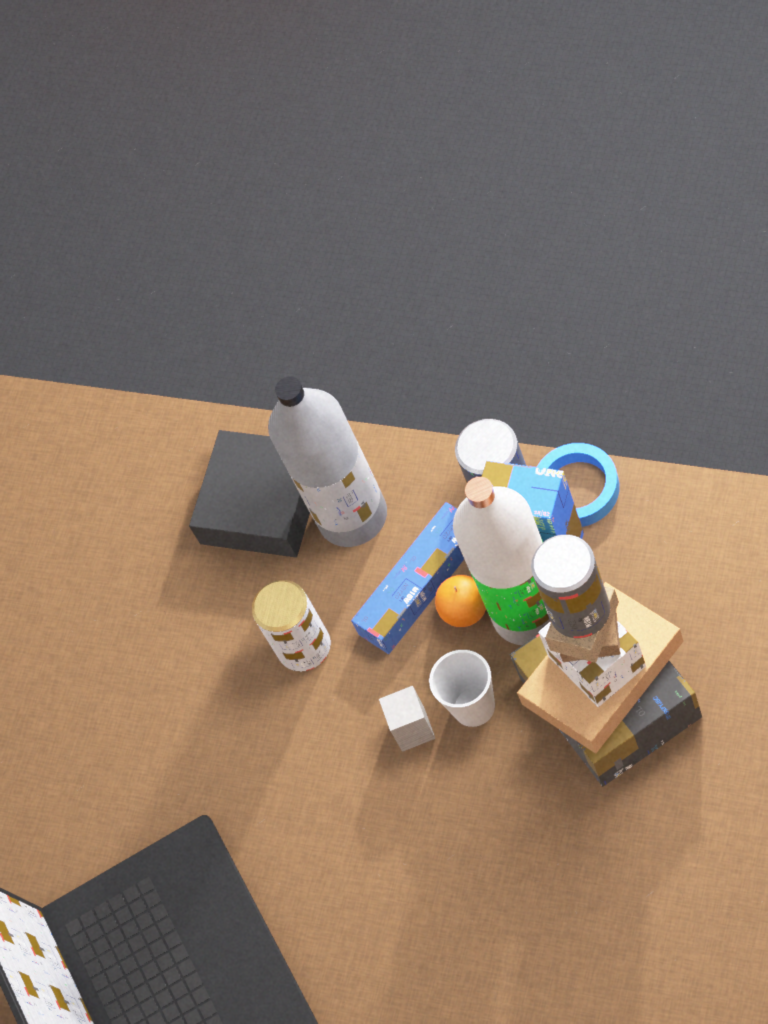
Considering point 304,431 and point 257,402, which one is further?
point 257,402

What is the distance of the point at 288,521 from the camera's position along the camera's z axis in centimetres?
311.4

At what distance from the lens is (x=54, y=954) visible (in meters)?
2.933

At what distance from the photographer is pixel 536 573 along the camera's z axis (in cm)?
266.3

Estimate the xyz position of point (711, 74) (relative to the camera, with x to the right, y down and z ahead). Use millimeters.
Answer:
(561, -749, 4433)

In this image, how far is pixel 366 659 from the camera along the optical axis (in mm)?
3063

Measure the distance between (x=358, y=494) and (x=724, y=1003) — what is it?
0.728 metres

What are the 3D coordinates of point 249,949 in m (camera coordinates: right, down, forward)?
(-0.151, 0.492, 2.915)

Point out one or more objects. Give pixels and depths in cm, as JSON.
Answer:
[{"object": "can", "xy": [571, 586], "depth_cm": 264.8}]

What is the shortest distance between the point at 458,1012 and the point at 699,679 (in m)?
0.468

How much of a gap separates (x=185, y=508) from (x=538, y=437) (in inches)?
42.99

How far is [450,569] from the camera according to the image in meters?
3.078

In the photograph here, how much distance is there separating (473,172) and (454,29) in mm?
314

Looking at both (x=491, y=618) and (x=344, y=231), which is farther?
(x=344, y=231)

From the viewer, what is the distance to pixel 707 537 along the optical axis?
303.8cm

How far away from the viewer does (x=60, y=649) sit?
3.161 metres

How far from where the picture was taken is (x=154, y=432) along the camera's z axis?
10.749 ft

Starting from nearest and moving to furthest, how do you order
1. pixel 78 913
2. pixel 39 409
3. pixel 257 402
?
pixel 78 913
pixel 39 409
pixel 257 402
